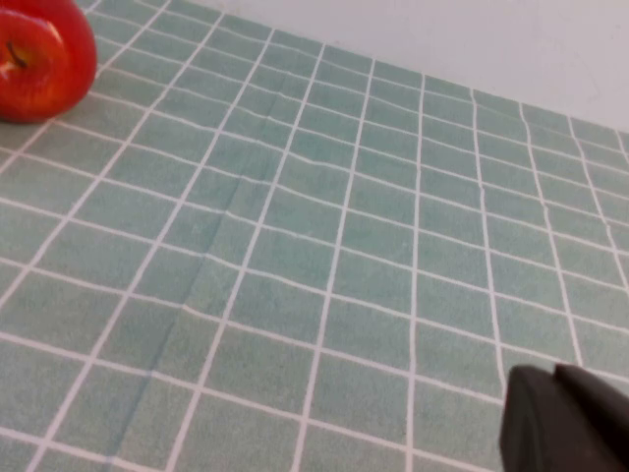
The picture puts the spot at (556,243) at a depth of 44.3 centimetres.
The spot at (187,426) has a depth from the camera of 26.4 centimetres.
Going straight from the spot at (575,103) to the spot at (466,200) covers 24.9 centimetres.
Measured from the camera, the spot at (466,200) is 45.3 centimetres away.
